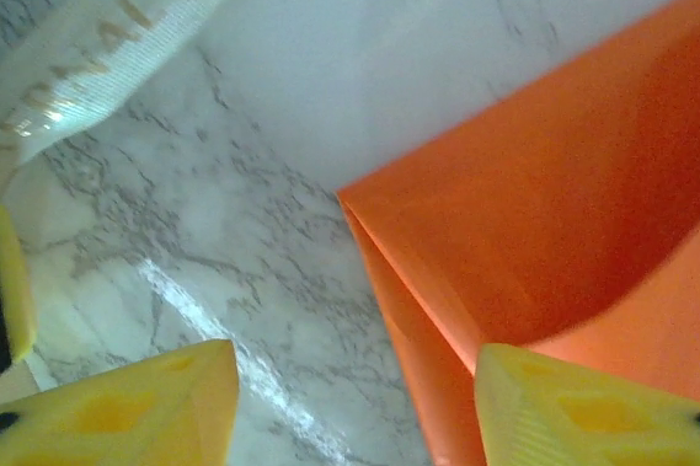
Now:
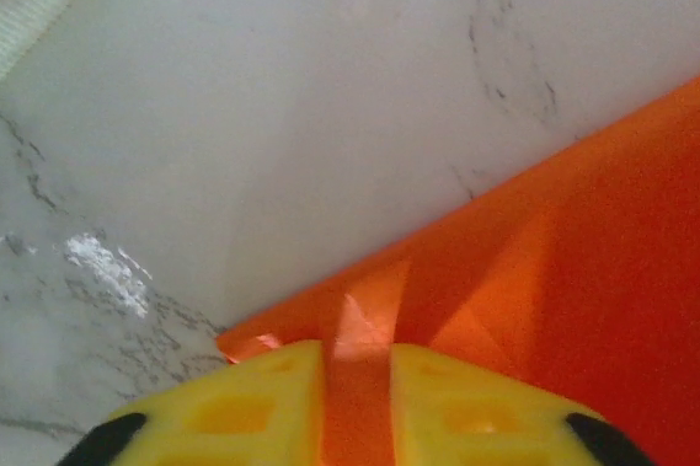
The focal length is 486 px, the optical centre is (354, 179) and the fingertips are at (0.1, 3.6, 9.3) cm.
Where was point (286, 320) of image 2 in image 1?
[375, 188]
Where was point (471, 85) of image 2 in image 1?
[498, 25]
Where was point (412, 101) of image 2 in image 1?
[458, 36]
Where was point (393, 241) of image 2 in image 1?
[447, 133]
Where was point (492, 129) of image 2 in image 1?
[512, 55]
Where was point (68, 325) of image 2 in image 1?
[231, 190]
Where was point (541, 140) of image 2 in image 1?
[547, 62]
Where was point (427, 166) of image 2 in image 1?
[469, 81]
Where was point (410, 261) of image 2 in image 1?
[459, 149]
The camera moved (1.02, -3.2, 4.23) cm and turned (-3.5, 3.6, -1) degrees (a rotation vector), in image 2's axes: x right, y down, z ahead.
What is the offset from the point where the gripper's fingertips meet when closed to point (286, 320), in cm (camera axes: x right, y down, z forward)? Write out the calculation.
Match in image 1: (375, 188)
Lens distortion: small
Corrected for the turn = (375, 188) rotated by (3.5, -3.6, 1) degrees = (345, 158)
Shift in y = 158 - 320 = -162 px
Pixels from centre = 158 - 179 = -21 px
Depth = (focal length * move down - pixels from centre * move ahead) / shift = (486 * (-3.2) - (-21) * 4.23) / (-162) = (-1555.2 - (-88.83)) / (-162) = -1466.37 / (-162) = 9.1 cm
Right of the camera = (x - centre x) * depth / focal length = (286 - 354) * 9.1 / 486 = -1.3 cm
Down from the camera = (y - centre y) * depth / focal length = (320 - 179) * 9.1 / 486 = 2.6 cm
From the fingertips = (right, down, depth) - fingertips = (-1.3, 2.6, 9.1) - (0.1, 3.6, 9.3) = (-1.4, -1.0, -0.2) cm
Between the fingers? yes
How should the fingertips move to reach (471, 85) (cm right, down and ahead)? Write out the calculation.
Match in image 1: (498, 25)
Lens distortion: small
Corrected for the turn = (498, 25) rotated by (3.5, -3.6, 1) degrees = (471, -3)
Shift in y = -3 - 85 = -88 px
Pixels from centre = -3 - 179 = -182 px
Depth = (focal length * move down - pixels from centre * move ahead) / shift = (486 * (-3.2) - (-182) * 4.23) / (-88) = (-1555.2 - (-769.86)) / (-88) = -785.34 / (-88) = 8.9 cm
Right of the camera = (x - centre x) * depth / focal length = (471 - 354) * 8.9 / 486 = 2.1 cm
Down from the camera = (y - centre y) * depth / focal length = (85 - 179) * 8.9 / 486 = -1.7 cm
From the fingertips = (right, down, depth) - fingertips = (2.1, -1.7, 8.9) - (0.1, 3.6, 9.3) = (2.0, -5.3, -0.4) cm
Between the fingers? no
